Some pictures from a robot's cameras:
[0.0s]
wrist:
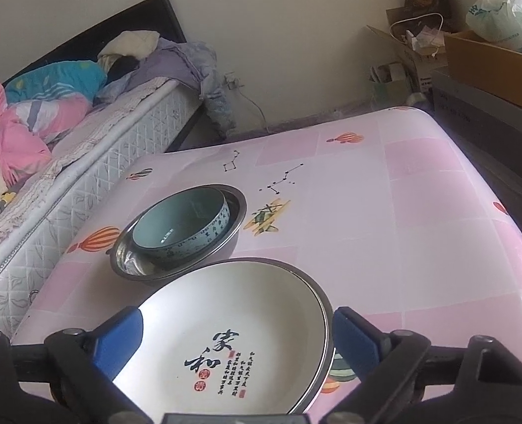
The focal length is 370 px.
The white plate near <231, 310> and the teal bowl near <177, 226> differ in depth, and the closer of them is the white plate.
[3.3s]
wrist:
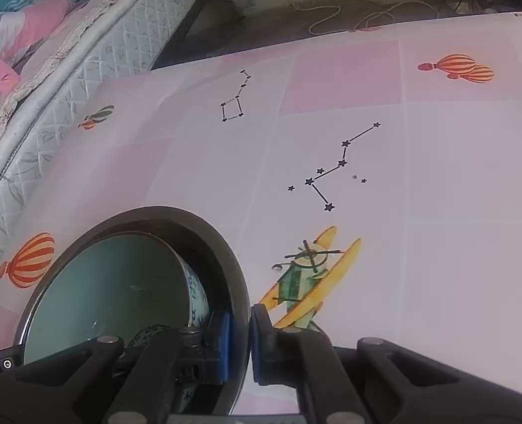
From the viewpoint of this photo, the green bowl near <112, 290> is 18.1 cm away.
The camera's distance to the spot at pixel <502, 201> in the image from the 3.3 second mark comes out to 17.2 cm.
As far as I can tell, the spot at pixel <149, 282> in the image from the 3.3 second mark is 17.5 cm from the camera.
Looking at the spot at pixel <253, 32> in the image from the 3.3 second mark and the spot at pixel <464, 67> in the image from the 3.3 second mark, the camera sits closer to the spot at pixel <464, 67> in the image from the 3.3 second mark.
